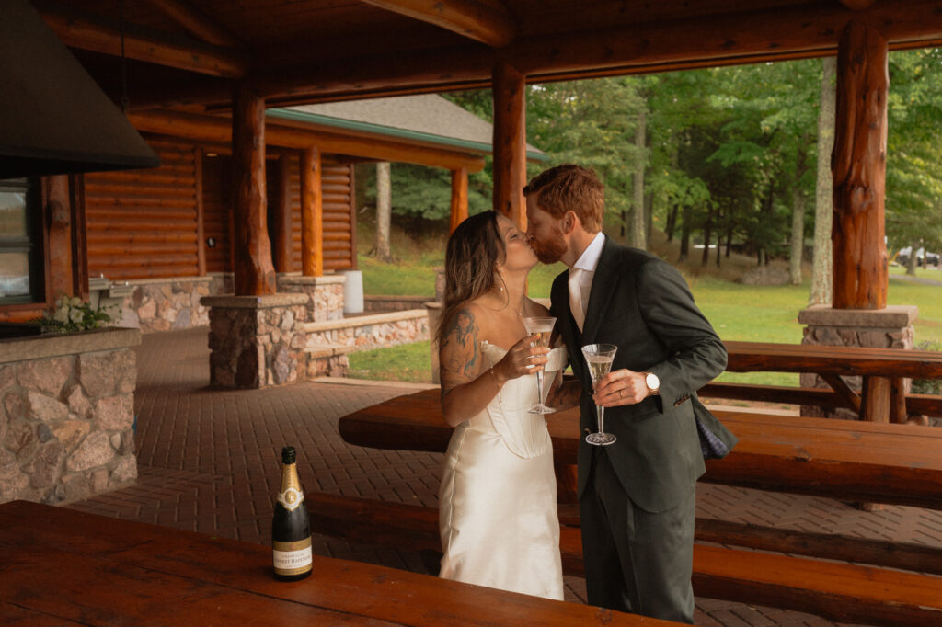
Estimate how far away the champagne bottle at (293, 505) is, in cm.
187.0
